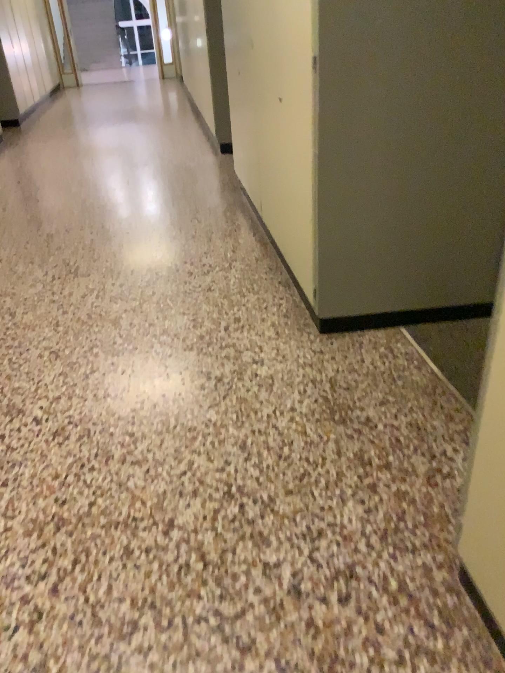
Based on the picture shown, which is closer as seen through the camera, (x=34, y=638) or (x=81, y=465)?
(x=34, y=638)

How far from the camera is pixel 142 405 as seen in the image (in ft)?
7.31

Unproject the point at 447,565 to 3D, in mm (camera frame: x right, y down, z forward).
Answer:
(535, 645, 1516)

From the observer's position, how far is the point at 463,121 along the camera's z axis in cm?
216

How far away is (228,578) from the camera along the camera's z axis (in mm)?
1521

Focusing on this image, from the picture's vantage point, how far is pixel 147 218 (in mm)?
4219

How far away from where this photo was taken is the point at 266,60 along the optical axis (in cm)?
276

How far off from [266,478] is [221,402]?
458mm

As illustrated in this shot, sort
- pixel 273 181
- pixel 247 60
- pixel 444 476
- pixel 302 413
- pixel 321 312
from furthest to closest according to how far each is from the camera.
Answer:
pixel 247 60, pixel 273 181, pixel 321 312, pixel 302 413, pixel 444 476

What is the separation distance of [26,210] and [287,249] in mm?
2764

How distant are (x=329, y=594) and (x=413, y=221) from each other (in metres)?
1.54

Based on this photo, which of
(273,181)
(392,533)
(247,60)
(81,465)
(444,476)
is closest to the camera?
(392,533)

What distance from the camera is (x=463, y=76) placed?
2078 millimetres

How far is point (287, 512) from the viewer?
5.58 feet

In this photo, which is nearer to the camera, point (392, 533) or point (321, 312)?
point (392, 533)

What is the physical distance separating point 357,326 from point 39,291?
185cm

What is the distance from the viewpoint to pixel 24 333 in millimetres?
2799

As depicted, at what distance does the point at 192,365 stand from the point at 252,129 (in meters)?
1.67

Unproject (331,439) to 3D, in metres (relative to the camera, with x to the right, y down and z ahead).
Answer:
(0.28, 0.39, 1.97)

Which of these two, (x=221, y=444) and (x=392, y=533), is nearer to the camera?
(x=392, y=533)

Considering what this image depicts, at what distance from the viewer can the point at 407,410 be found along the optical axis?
2074mm

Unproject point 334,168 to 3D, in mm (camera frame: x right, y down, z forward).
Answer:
(331, -646, 2225)

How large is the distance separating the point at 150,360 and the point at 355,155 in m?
1.24
